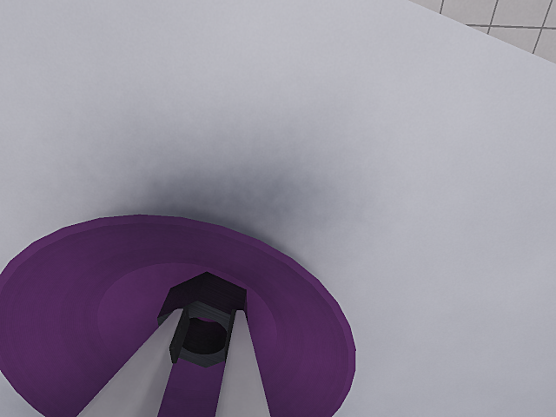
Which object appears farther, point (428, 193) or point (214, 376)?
point (214, 376)

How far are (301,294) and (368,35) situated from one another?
0.291ft

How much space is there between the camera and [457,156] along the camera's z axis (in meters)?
0.11

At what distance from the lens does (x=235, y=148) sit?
0.370ft

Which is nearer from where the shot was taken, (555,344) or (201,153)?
(201,153)

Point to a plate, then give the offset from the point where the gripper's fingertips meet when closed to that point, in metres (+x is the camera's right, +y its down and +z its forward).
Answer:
[120,294], offset (-0.043, -0.001, 0.022)

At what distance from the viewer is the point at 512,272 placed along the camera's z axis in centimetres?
13.7

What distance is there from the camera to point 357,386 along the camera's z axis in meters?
0.17

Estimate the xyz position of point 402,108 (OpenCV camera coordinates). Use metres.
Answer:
(0.041, -0.033, 0.106)

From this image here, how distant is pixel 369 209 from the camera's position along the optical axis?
12.4cm

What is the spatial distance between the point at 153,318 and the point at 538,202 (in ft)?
0.54

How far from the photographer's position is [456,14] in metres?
0.10

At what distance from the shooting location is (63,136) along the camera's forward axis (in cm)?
11.1

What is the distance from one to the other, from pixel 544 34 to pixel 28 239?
0.20m

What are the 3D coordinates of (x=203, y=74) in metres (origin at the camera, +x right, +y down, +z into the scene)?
(-0.023, -0.042, 0.102)

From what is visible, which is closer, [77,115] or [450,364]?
[77,115]

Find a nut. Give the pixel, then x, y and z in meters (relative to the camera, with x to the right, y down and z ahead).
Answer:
(205, 303), at (-0.026, 0.035, 0.118)

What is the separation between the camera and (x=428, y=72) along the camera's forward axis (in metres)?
0.10

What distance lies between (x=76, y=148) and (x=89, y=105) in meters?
0.02
